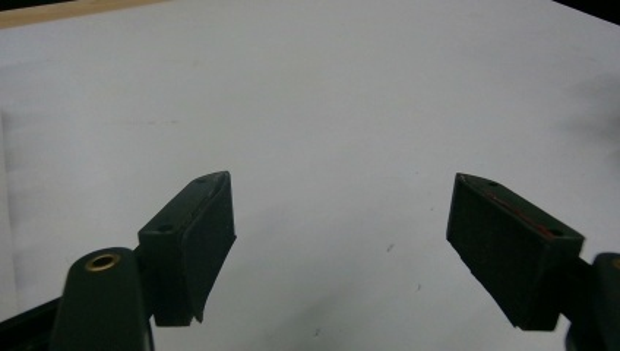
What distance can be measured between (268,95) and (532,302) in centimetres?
19.6

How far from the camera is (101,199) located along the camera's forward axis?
0.539ft

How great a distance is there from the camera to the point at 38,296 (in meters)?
0.133

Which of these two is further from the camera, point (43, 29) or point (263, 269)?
point (43, 29)

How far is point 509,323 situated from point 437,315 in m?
0.031

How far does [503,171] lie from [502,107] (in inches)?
2.69

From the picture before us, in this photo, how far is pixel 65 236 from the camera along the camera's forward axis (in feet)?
0.493

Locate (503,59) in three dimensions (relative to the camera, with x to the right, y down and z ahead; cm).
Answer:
(17.3, -10.4, 28.1)

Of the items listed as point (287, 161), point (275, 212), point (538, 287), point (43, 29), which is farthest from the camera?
point (43, 29)

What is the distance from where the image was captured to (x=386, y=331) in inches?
5.19

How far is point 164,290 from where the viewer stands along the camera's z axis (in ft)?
0.225

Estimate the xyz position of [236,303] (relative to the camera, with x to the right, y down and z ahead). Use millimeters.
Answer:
(-32, 55, 135)

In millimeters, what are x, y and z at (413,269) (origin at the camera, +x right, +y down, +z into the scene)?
(49, 45, 150)

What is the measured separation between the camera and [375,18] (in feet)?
1.044

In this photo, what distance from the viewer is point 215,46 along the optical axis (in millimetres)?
267

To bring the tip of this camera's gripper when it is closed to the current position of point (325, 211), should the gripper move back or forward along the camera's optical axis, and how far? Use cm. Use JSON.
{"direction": "forward", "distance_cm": 5.5}

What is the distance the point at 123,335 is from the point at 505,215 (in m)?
0.082

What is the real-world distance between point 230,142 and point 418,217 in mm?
118

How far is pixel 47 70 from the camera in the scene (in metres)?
0.232

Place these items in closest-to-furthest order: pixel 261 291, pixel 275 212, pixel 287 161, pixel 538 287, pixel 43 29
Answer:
pixel 538 287 → pixel 261 291 → pixel 275 212 → pixel 287 161 → pixel 43 29

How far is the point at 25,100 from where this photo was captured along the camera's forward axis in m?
0.210

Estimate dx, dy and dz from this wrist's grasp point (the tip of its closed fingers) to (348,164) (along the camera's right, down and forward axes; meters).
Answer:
(0.013, -0.014, 0.077)

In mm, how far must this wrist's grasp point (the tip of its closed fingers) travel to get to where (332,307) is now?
55

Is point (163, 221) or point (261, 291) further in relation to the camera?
point (261, 291)

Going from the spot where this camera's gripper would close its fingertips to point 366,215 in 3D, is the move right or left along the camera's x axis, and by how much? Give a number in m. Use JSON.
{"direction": "right", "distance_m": 0.020}

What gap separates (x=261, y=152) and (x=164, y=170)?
0.181 feet

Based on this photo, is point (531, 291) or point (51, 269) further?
point (51, 269)
